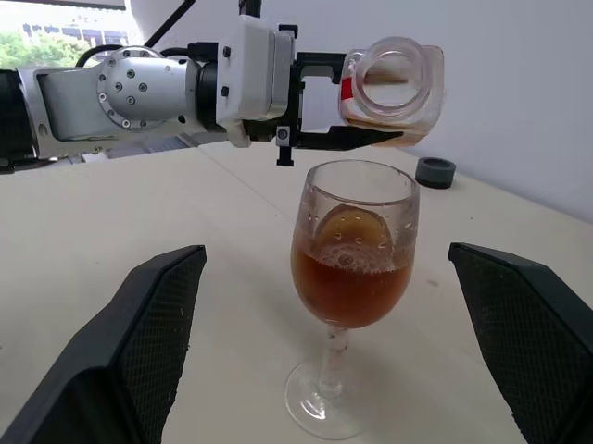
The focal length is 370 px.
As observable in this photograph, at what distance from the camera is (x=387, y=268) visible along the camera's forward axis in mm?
183

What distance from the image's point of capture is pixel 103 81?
0.234 m

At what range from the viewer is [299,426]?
0.244 m

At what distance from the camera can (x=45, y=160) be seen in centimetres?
25.2

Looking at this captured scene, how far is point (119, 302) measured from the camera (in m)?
0.068

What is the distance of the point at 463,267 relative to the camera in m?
0.097

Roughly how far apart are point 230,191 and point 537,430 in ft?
1.719

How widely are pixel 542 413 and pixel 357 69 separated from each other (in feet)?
0.546

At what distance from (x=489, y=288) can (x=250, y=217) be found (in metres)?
0.420

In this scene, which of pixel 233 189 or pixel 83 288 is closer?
pixel 83 288

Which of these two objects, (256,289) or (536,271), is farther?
(256,289)

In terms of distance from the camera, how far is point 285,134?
0.237 metres

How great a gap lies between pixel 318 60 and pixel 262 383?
225 millimetres

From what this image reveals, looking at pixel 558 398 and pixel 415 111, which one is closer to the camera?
pixel 558 398

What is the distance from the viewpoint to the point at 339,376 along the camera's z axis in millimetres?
253

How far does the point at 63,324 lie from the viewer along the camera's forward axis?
30.9 centimetres

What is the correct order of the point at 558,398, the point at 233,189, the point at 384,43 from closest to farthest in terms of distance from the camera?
the point at 558,398 → the point at 384,43 → the point at 233,189

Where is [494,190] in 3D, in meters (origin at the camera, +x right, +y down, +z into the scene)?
(0.338, -0.055, 0.611)

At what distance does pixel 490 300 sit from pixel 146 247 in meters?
0.397

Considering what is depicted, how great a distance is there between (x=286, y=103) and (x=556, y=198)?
546 millimetres

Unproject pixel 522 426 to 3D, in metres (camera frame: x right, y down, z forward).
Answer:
(0.045, 0.040, 0.071)

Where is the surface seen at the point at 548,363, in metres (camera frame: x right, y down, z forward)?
(0.045, 0.025, 0.064)

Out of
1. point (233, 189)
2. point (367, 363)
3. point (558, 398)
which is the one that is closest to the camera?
point (558, 398)
